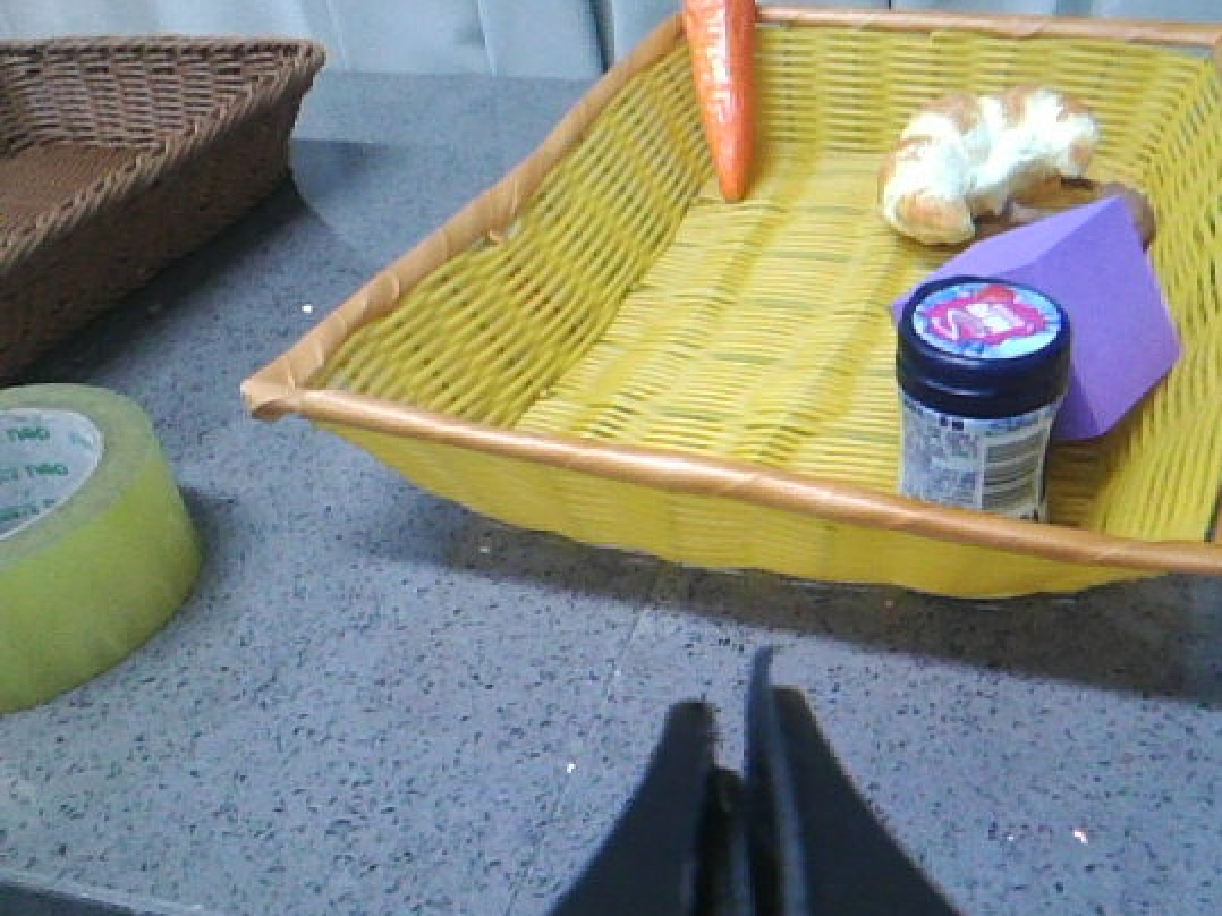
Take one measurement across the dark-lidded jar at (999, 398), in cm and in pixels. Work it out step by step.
True size ≈ 4.5 cm
Endpoints: (897, 381), (1058, 408)
Size in pixels = √((1058 − 897)² + (408 − 381)²) = 163 px
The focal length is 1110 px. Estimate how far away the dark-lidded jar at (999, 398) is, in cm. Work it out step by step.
Distance = focal length × true size ÷ size in pixels = 1110 × 4.5 ÷ 163 = 30.6 cm
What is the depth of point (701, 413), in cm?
42.4
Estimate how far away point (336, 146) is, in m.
0.693
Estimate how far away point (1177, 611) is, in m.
0.341
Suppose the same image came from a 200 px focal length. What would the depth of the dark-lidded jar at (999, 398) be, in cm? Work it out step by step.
Distance = focal length × true size ÷ size in pixels = 200 × 4.5 ÷ 163 = 5.5 cm
